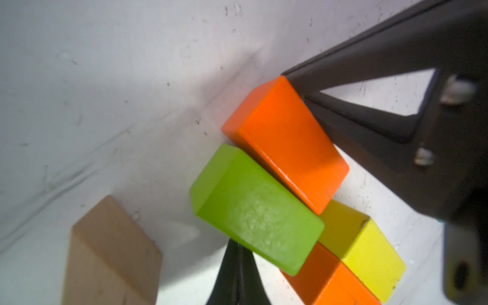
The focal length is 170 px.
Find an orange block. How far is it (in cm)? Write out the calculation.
Pixel: (273, 127)
Edge pixels: (269, 171), (315, 119)
Size in pixels = √((315 − 269)² + (171 − 119)²) = 69 px
Real size ≈ 3.1 cm
Distance from the camera = focal length × real size ÷ size in pixels = 170 × 3.1 ÷ 69 = 7.6 cm
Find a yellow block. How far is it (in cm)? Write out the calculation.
Pixel: (353, 237)
Edge pixels: (345, 264), (379, 229)
Size in pixels = √((379 − 345)² + (264 − 229)²) = 49 px
Real size ≈ 2.9 cm
Distance from the camera = focal length × real size ÷ size in pixels = 170 × 2.9 ÷ 49 = 10.1 cm
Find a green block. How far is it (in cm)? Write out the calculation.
Pixel: (241, 200)
Edge pixels: (236, 241), (277, 181)
Size in pixels = √((277 − 236)² + (241 − 181)²) = 73 px
Real size ≈ 2.9 cm
Distance from the camera = focal length × real size ÷ size in pixels = 170 × 2.9 ÷ 73 = 6.8 cm
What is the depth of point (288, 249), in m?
0.076
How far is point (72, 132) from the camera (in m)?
0.072
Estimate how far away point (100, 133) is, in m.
0.076
